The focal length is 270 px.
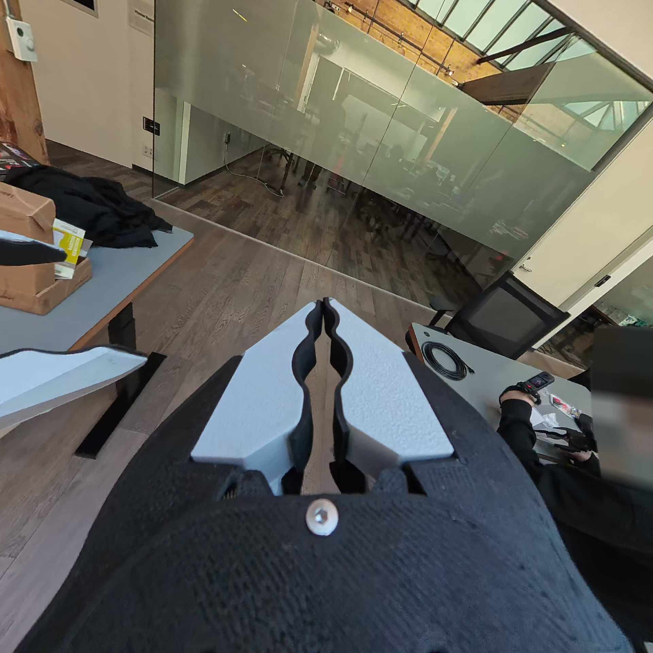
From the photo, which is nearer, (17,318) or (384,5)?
(17,318)

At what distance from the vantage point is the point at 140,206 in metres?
0.979

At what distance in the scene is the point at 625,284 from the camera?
3.135 meters

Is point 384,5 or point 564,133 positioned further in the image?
point 564,133

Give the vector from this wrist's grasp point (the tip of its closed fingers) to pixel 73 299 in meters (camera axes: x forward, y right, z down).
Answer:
(0.570, -0.666, -0.059)

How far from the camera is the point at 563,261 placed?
2995 mm

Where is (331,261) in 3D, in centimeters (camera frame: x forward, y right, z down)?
(335.0, 5.6, -79.6)

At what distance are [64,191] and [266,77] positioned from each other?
2114 mm

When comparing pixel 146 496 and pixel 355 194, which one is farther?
pixel 355 194

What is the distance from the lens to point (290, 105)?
2271 millimetres

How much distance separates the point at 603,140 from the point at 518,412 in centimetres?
291.3

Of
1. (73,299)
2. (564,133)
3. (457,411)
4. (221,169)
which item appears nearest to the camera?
(457,411)

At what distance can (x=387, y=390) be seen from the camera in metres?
0.082

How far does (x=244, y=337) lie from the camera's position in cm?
188.2

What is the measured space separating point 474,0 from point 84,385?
313.9cm

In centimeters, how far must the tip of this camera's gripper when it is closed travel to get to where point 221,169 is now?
494.2

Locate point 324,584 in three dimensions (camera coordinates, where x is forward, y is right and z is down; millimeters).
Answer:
(42, 0, 40)

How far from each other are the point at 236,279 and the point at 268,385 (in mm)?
2408

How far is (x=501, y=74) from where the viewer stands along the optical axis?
2136mm

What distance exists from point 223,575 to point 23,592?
1.379 meters

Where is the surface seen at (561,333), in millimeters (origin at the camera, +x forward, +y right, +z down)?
(4068, 3487, 109)

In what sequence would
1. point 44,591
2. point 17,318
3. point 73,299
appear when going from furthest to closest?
1. point 44,591
2. point 73,299
3. point 17,318

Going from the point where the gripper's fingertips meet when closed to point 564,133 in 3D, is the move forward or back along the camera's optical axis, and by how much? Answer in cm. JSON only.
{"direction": "forward", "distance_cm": 215.5}

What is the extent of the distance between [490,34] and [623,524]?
298.2 centimetres

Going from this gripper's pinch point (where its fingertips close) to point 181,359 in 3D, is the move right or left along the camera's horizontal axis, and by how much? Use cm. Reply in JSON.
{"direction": "left", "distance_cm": 83.1}

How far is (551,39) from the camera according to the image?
1991 mm

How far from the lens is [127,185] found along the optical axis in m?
2.794
